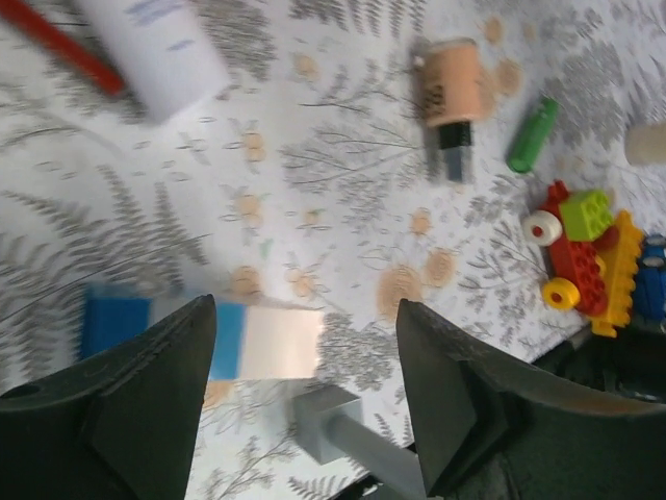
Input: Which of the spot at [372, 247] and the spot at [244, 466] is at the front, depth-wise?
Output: the spot at [244, 466]
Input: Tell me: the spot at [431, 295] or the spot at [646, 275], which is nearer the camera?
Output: the spot at [431, 295]
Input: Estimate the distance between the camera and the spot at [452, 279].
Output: roughly 34.5 cm
